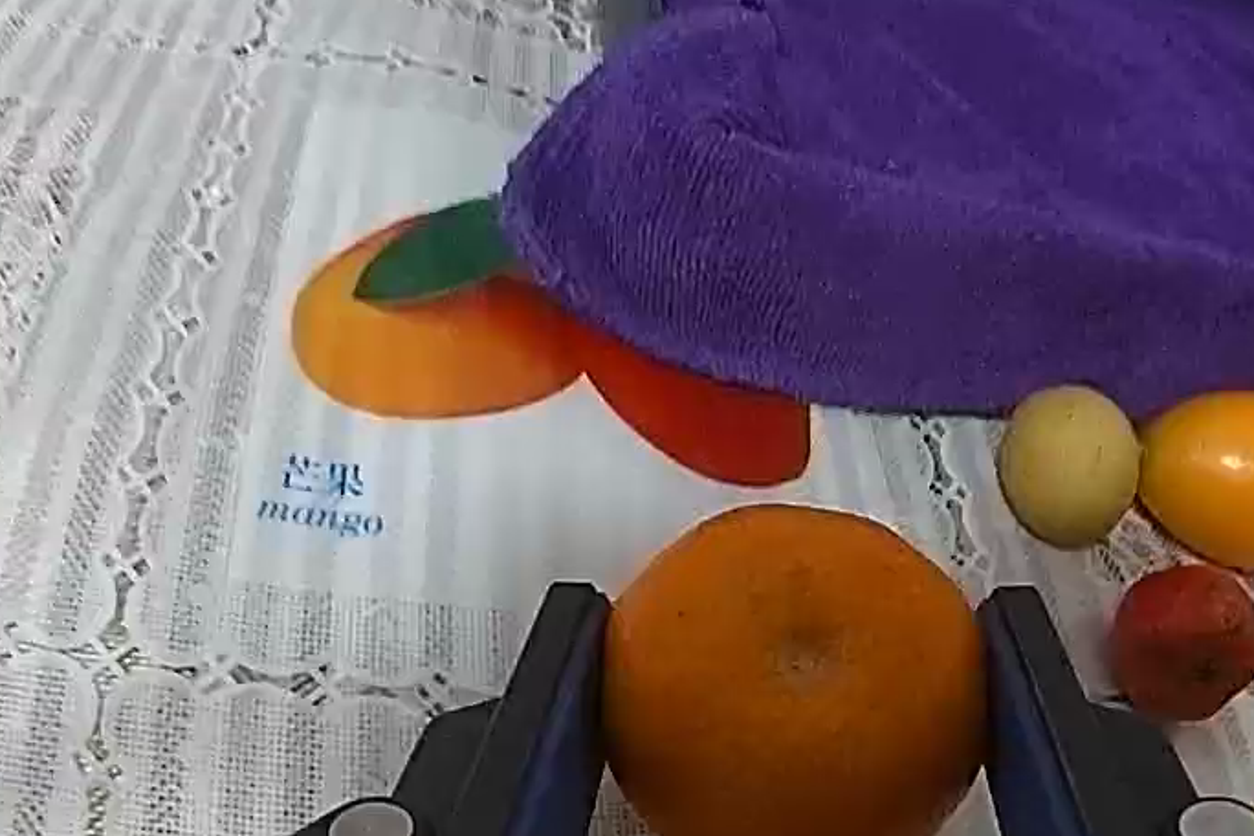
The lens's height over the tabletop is 13 centimeters.
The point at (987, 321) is 2 centimeters above the tabletop.
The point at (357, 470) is 0 centimeters above the tabletop.
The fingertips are 2 centimeters off the tabletop.
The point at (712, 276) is 2 centimeters above the tabletop.
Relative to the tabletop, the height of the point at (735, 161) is 4 centimeters.
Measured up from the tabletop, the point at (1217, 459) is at 2 centimeters.
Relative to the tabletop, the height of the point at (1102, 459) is 2 centimeters.
